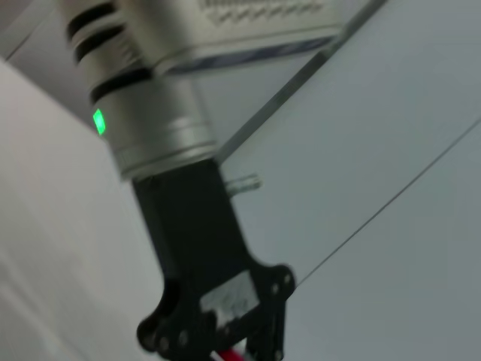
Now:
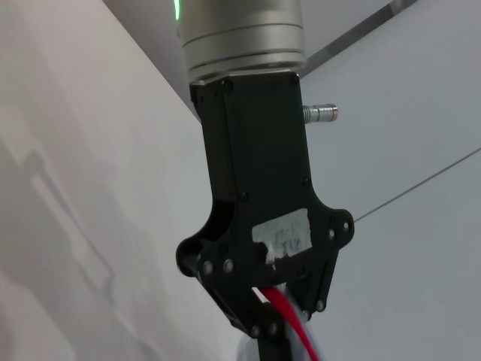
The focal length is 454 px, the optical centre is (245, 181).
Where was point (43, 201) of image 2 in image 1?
[13, 311]
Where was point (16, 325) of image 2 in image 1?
out of view
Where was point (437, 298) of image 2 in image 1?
[417, 321]
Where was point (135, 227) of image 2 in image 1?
[109, 314]
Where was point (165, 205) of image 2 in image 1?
[138, 285]
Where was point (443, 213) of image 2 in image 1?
[405, 237]
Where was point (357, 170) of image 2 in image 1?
[320, 211]
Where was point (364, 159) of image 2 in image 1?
[324, 199]
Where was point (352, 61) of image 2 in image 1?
[296, 110]
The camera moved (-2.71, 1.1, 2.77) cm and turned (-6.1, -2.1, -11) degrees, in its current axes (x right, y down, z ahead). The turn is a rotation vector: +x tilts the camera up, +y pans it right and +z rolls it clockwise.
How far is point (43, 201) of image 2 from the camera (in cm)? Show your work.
Same point in image 1: (13, 311)
Lens distortion: small
With the camera's turn undone = (13, 311) rotated by (6.1, 2.1, 11) degrees = (23, 216)
Shift in x = 23 - 43 = -20 px
Pixels from centre = 23 - 245 = -222 px
Depth = (focal length × move right - pixels from centre × move ahead) / shift = (454 × (-2.71) - (-222) × 2.77) / (-20) = (-1230.34 - (-614.94)) / (-20) = -615.4 / (-20) = 30.8 cm
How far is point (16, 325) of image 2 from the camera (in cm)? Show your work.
Same point in image 1: out of view, so can't triangulate
Depth by eye ≈ 24.6 cm
